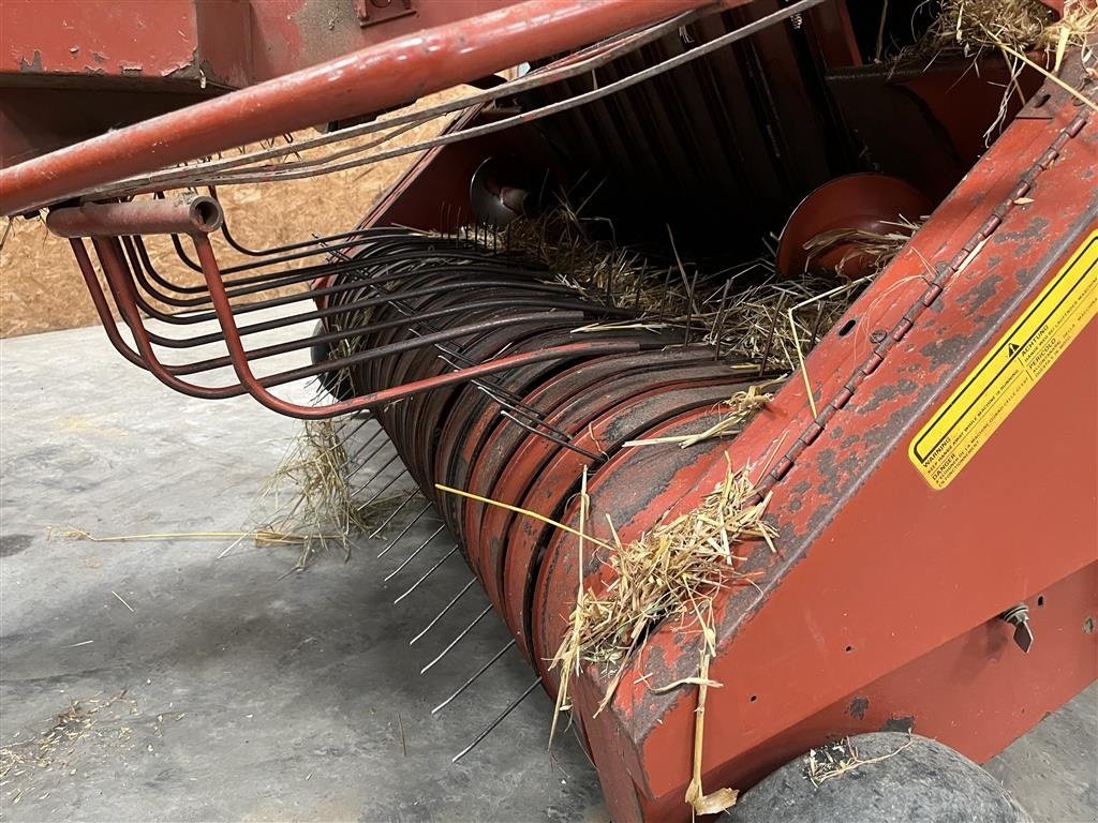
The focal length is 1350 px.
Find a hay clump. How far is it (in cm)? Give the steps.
Pixel: (664, 580)
Edges: (558, 698), (769, 496)
Apparent size = √((769 − 558)² + (698 − 496)²) = 292 px
Physical size ≈ 29.9 cm
Distance from the camera = focal length × physical size / apparent size = 1350 × 29.9 / 292 = 138.2 cm
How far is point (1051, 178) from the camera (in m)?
1.400
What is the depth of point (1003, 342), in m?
1.366
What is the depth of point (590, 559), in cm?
148.4
